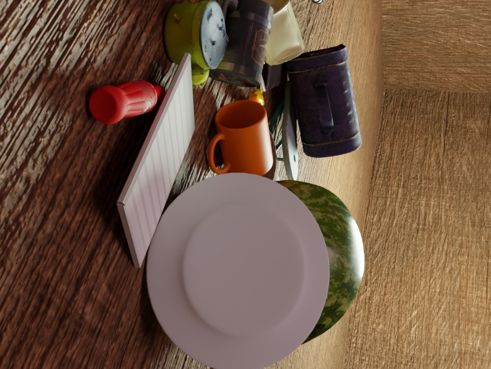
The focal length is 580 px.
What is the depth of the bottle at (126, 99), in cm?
59.5
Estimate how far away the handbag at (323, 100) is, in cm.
118.4
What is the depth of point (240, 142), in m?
0.836
